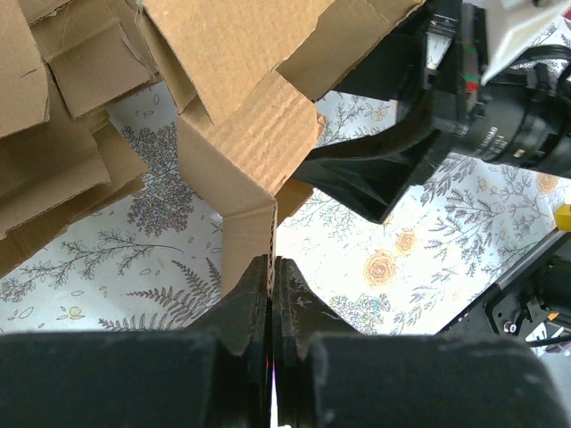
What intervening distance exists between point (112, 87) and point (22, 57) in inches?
1.89

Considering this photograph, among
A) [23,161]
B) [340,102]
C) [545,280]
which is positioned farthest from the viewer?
[545,280]

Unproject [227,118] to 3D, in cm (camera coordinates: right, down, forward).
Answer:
(-2.0, -3.2, 13.0)

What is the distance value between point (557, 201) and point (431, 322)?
0.765 ft

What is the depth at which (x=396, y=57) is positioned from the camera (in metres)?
0.273

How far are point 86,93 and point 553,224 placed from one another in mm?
531

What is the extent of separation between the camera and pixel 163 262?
0.311 m

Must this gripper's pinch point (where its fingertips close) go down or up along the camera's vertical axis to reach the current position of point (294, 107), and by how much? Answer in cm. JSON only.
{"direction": "up", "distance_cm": 6.0}

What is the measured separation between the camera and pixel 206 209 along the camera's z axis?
32.1 centimetres

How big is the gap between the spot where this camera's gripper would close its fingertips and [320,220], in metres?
0.215

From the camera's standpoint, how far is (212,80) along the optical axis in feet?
0.385

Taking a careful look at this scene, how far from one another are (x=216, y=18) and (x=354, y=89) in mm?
214

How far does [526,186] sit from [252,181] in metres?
0.440

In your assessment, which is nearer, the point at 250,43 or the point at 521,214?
the point at 250,43

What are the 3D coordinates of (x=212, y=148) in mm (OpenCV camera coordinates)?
(-25, -23, 132)

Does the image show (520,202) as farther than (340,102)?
Yes

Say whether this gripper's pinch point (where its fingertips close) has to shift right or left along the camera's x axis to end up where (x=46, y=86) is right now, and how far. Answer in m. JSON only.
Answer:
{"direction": "left", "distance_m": 0.127}

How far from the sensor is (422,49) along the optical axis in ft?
0.830

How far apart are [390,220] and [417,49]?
175mm

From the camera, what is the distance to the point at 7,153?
24.2cm

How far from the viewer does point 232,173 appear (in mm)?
144

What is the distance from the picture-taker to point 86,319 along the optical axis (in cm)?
29.3

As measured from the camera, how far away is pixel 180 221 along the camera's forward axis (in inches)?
12.35

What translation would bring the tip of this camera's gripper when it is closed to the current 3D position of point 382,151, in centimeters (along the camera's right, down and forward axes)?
(5.5, -5.4, 5.5)

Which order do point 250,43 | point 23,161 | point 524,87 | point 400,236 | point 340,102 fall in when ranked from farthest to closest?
point 400,236, point 340,102, point 23,161, point 524,87, point 250,43

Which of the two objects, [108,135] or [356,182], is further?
[108,135]

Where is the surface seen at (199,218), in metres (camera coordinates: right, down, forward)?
(-0.072, 0.003, 0.319)
